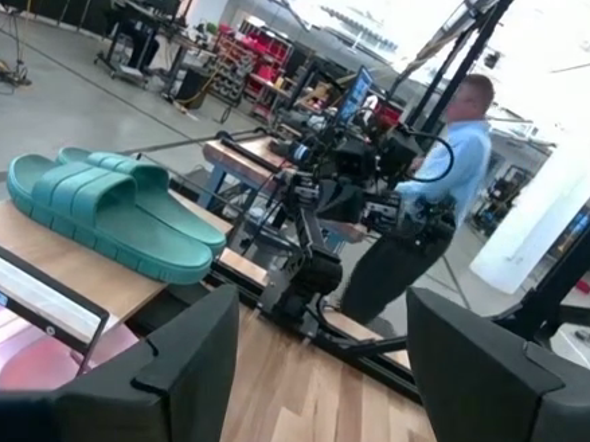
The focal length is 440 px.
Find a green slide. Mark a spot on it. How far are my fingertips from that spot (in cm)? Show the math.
Where the fingertips would meet: pixel (330, 307), depth ≈ 11.0 cm
Green slide: pixel (75, 195), depth ≈ 46.5 cm
Ahead = object depth - fingertip depth = 46.5 - 11.0 = 35.5 cm
Right of the fingertips ≈ -24.0 cm
Down from the fingertips ≈ -5.8 cm
Total distance = √(ahead² + right² + down²) = √(35.5² + (-24.0)² + (-5.8)²) = 43.2 cm
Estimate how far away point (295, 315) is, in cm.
81.9
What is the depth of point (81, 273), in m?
0.44
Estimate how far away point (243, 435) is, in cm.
55.1
